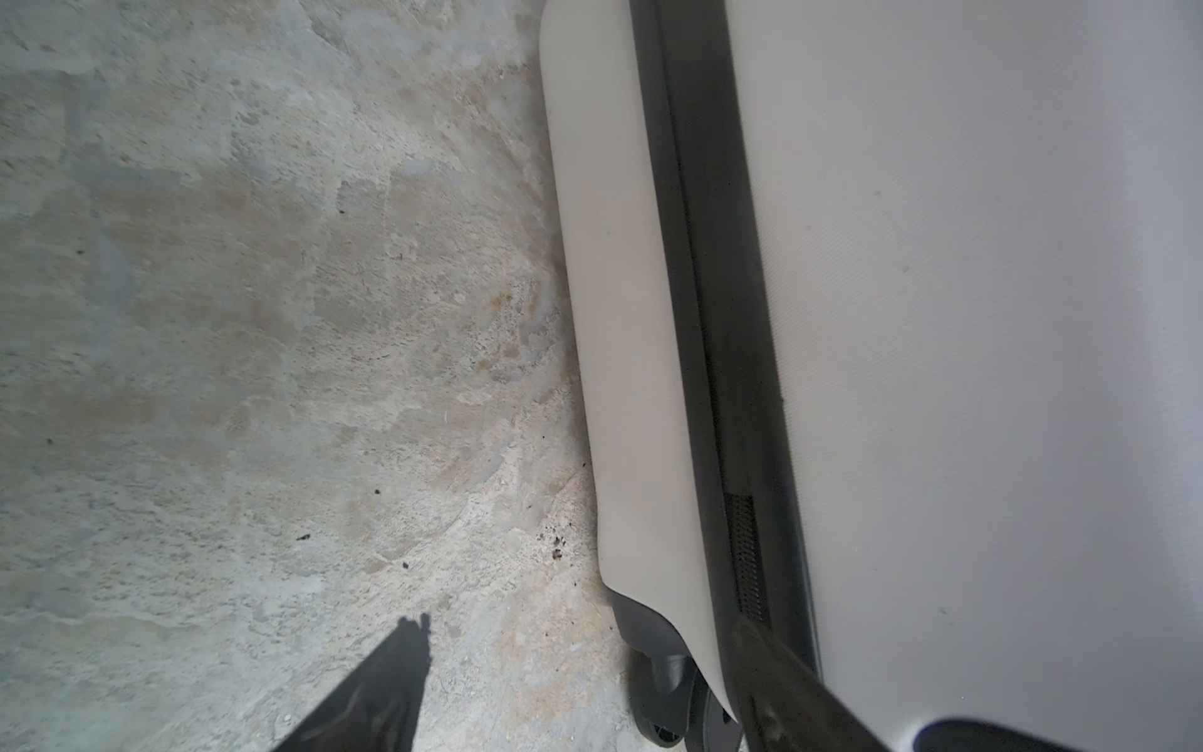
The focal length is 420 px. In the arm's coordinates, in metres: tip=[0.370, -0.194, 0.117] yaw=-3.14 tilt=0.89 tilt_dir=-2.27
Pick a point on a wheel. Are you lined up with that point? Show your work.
Wheel: at (708, 722)
Spot straight below the gripper: (418, 567)
Error right in the picture ~ 0.140 m
Error up in the picture ~ -0.083 m
Picture right, in the arm's axes = (cos(yaw), sin(yaw)) = (cos(-3.14), sin(-3.14)) = (-1.000, -0.002)
Picture up, in the arm's axes = (-sin(yaw), cos(yaw)) = (0.002, -1.000)
Move = error right * picture right + error up * picture up = 0.140 * (-1.000, -0.002) + (-0.083) * (0.002, -1.000) = (-0.140, 0.083) m
Target = tip + move = (0.370, -0.194) + (-0.140, 0.083) = (0.230, -0.111) m
Distance to move = sqrt((-0.140)**2 + 0.083**2) = 0.163 m
Lined up (within 0.02 m)? 0.163 >= 0.02, so no
